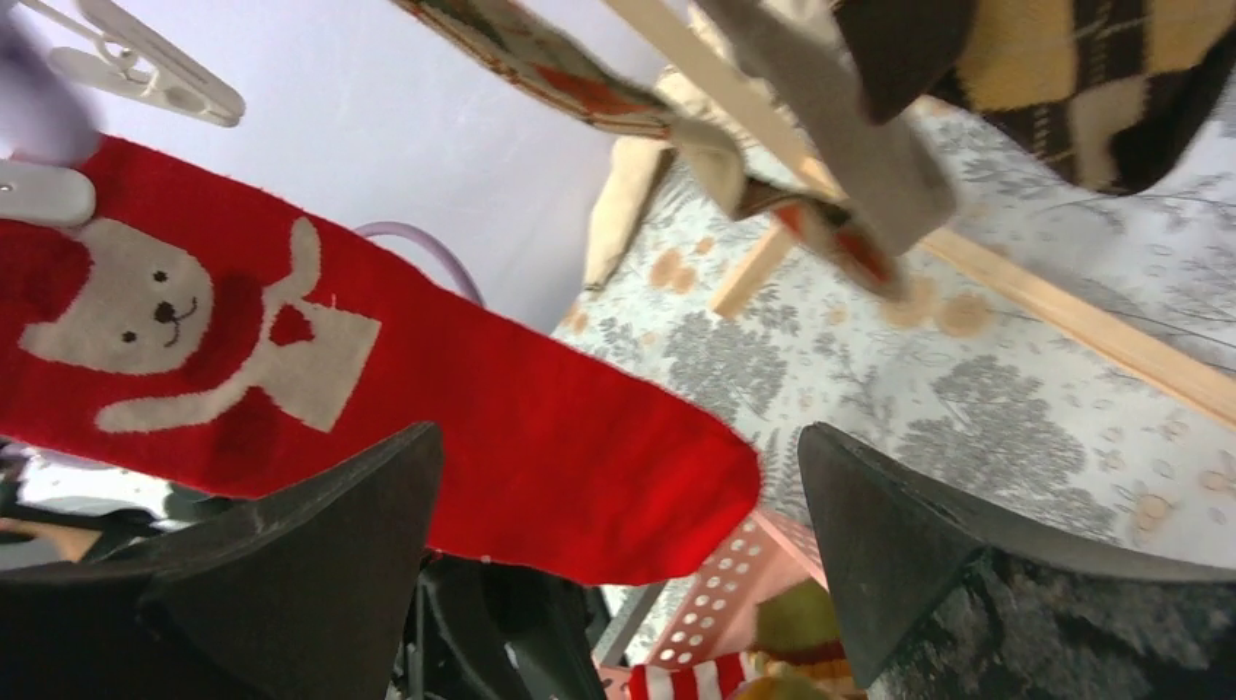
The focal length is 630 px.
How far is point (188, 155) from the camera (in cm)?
61.0
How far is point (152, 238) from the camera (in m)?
0.17
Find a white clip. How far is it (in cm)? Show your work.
Pixel: (44, 190)
Edge pixels: (42, 225), (50, 166)
Size in the image = √((50 - 42)² + (225 - 166)²) = 60 px
True size ≈ 1.6 cm
Depth = focal length × true size / size in the image = 630 × 1.6 / 60 = 16.8 cm
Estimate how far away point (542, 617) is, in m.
0.29
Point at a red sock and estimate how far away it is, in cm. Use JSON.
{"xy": [225, 353], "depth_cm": 17.9}
